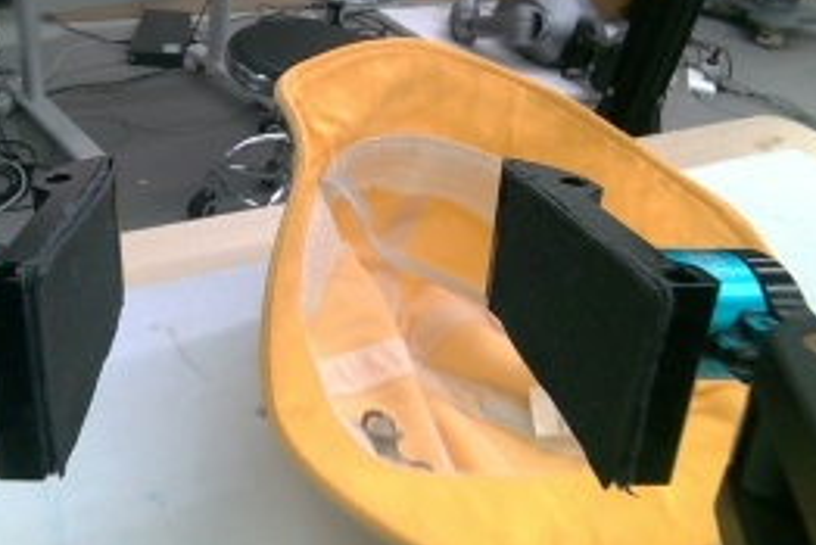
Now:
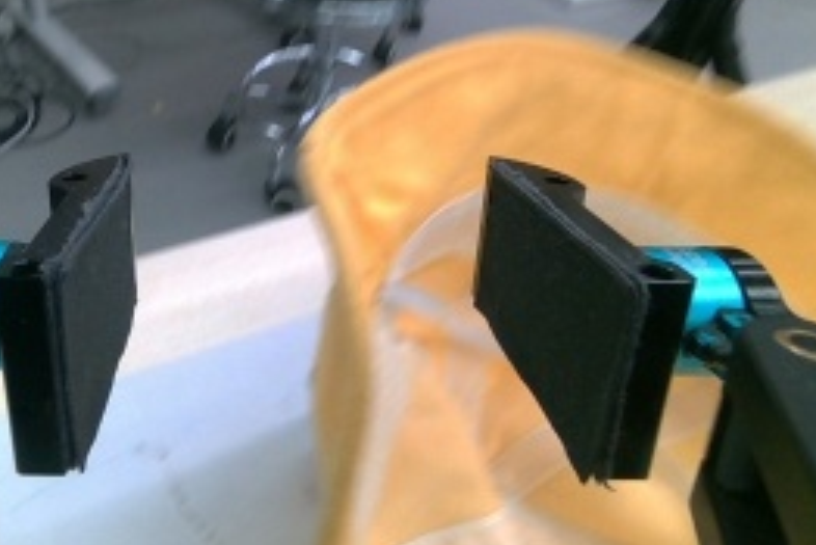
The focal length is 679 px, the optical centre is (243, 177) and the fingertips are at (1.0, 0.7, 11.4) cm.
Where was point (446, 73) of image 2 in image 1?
[365, 56]
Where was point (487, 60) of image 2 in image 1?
[393, 51]
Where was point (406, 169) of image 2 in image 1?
[338, 109]
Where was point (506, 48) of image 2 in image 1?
[408, 46]
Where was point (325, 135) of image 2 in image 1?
[288, 86]
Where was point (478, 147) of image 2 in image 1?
[385, 104]
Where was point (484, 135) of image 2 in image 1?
[388, 98]
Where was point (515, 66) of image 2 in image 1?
[409, 57]
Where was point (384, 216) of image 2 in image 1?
[323, 131]
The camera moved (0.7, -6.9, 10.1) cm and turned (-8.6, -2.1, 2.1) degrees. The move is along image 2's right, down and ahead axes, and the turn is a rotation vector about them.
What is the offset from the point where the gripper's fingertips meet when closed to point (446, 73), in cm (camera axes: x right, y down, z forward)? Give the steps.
In image 1: (365, 56)
Lens distortion: small
With the camera's turn undone = (365, 56) rotated by (8.6, 2.1, -2.1) degrees = (390, -59)
Disparity in y = -59 − 73 = -132 px
Pixels from centre = -59 − 177 = -236 px
Depth = (focal length × move down − pixels from centre × move ahead) ÷ disparity = (679 × (-6.9) − (-236) × 10.1) ÷ (-132) = (-4685.1 − (-2383.6)) ÷ (-132) = -2301.5 ÷ (-132) = 17.4 cm
Right of the camera = (x − centre x) × depth ÷ focal length = (446 − 243) × 17.4 ÷ 679 = 5.2 cm
Down from the camera = (y − centre y) × depth ÷ focal length = (73 − 177) × 17.4 ÷ 679 = -2.7 cm
Offset = (right, down, depth) − fingertips = (5.2, -2.7, 17.4) − (1.0, 0.7, 11.4) = (4.2, -3.4, 6.0) cm
Would the fingertips close on that exact spot? no
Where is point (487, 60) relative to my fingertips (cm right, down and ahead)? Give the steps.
In image 1: (393, 51)
Lens distortion: small
With the camera's turn undone = (393, 51) rotated by (8.6, 2.1, -2.1) degrees = (419, -66)
Disparity in y = -66 − 60 = -126 px
Pixels from centre = -66 − 177 = -243 px
Depth = (focal length × move down − pixels from centre × move ahead) ÷ disparity = (679 × (-6.9) − (-243) × 10.1) ÷ (-126) = (-4685.1 − (-2454.3)) ÷ (-126) = -2230.8 ÷ (-126) = 17.7 cm
Right of the camera = (x − centre x) × depth ÷ focal length = (487 − 243) × 17.7 ÷ 679 = 6.4 cm
Down from the camera = (y − centre y) × depth ÷ focal length = (60 − 177) × 17.7 ÷ 679 = -3.0 cm
Offset = (right, down, depth) − fingertips = (6.4, -3.0, 17.7) − (1.0, 0.7, 11.4) = (5.4, -3.7, 6.3) cm
Would the fingertips close on that exact spot? no
